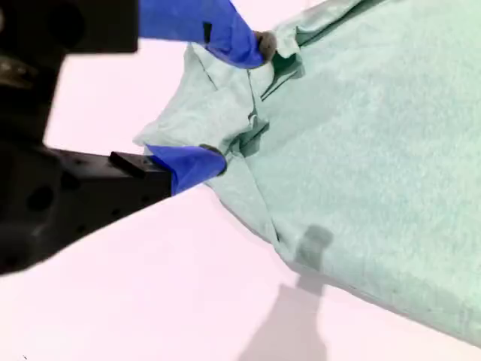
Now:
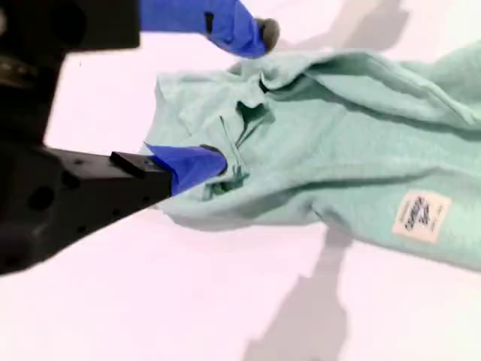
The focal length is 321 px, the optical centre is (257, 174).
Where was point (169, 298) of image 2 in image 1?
[172, 279]
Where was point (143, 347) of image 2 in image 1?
[130, 330]
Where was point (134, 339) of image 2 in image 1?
[122, 320]
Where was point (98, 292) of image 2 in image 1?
[100, 267]
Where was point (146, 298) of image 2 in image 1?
[147, 277]
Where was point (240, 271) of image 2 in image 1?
[256, 256]
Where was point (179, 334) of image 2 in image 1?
[172, 319]
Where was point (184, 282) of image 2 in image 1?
[192, 263]
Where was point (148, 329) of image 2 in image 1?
[140, 310]
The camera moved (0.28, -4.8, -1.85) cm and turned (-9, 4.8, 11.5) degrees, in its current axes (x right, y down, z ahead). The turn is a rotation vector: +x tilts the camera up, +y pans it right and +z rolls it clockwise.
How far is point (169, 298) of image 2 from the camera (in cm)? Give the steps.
In image 1: (172, 279)
Lens distortion: too large to triangulate
Estimated depth: about 25.1 cm
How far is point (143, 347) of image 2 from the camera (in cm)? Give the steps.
In image 1: (130, 330)
Lens distortion: too large to triangulate
Estimated depth: about 25.3 cm
